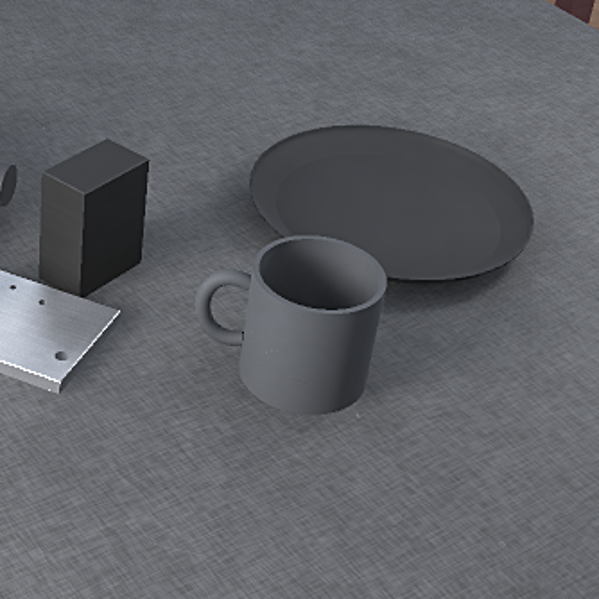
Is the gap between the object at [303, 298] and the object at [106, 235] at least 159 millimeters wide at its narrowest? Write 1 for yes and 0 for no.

0

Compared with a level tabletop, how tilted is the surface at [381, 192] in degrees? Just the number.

0

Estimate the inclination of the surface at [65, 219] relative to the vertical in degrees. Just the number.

0

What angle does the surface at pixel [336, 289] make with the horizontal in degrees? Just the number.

90

